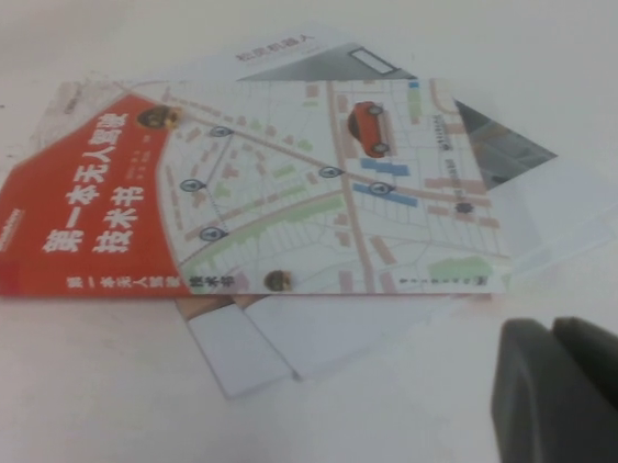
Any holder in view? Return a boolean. False
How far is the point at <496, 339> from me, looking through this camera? About 11.4 inches from the camera.
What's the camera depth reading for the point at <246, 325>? The depth is 11.6 inches.
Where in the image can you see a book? <237, 192>
